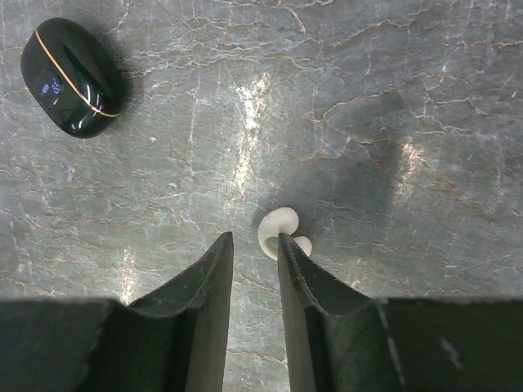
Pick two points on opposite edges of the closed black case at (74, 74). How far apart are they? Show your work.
Physical size ~ 4.2 cm
Edge pixels: (38, 102), (105, 51)
Apparent size = sqrt((105 - 38)**2 + (102 - 51)**2) = 84 px
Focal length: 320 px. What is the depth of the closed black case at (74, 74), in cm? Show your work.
Depth = focal length * physical size / apparent size = 320 * 4.2 / 84 = 16.0 cm
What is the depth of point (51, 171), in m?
0.200
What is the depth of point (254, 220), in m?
0.165
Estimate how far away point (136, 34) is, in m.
0.155
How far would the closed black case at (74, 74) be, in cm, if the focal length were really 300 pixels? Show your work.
Depth = focal length * physical size / apparent size = 300 * 4.2 / 84 = 15.0 cm
